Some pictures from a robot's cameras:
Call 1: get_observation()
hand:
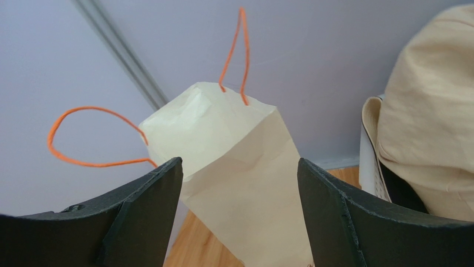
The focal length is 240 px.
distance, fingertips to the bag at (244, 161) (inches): 2.4
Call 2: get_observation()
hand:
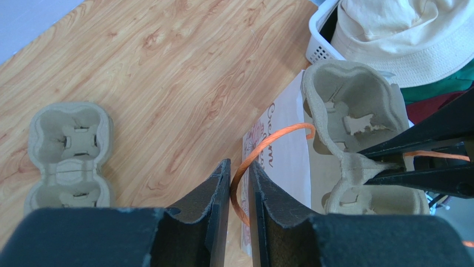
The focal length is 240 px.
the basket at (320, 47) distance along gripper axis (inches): 14.6
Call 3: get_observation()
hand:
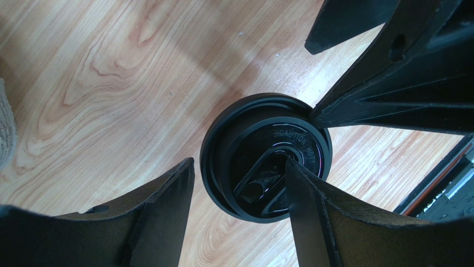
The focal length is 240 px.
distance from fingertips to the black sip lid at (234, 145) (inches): 0.8
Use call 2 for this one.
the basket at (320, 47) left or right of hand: right
